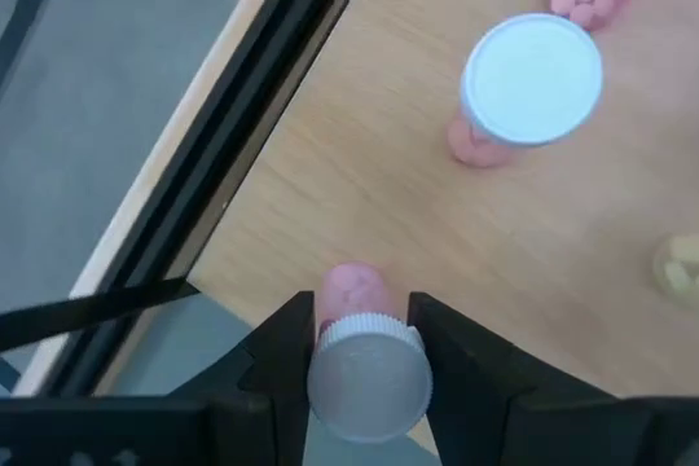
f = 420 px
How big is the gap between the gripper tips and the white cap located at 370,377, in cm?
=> 3.0 centimetres
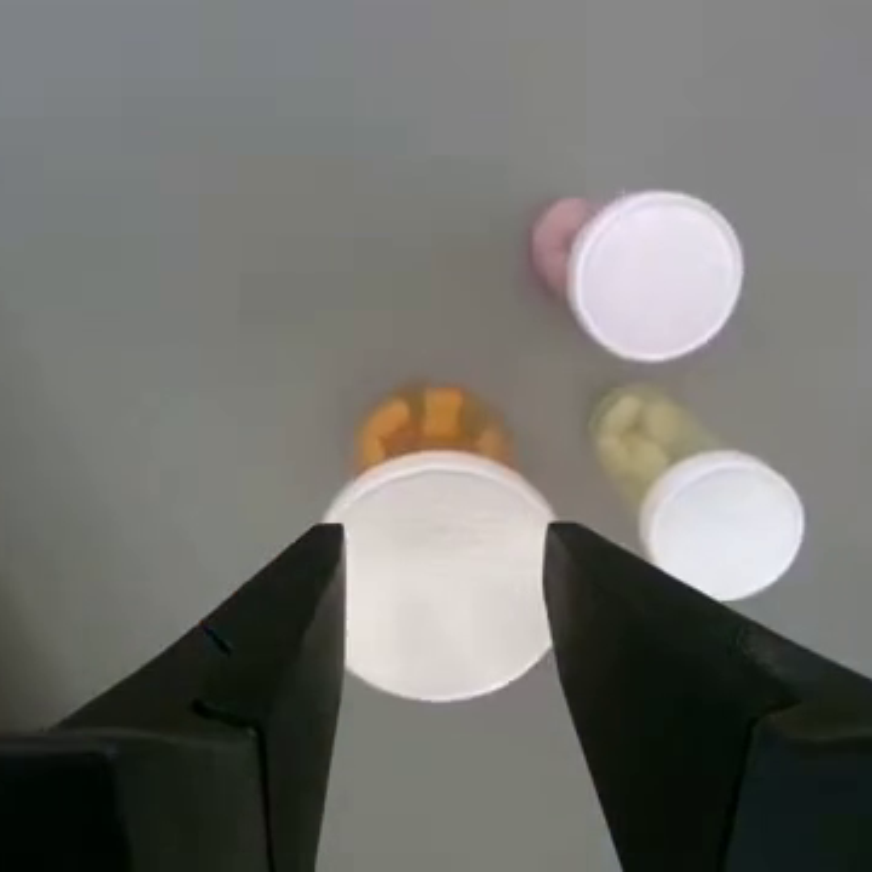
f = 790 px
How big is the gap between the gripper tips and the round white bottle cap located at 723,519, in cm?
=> 5.4 centimetres
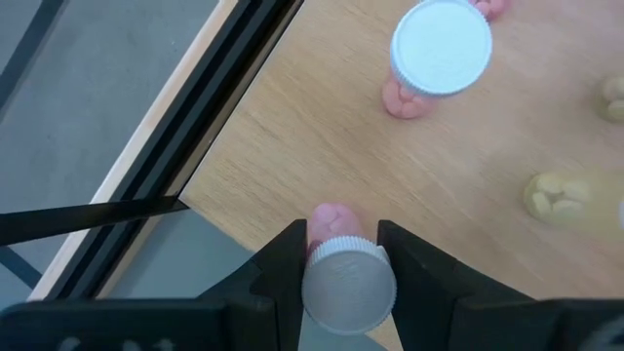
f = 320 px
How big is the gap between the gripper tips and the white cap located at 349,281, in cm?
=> 2.9 centimetres
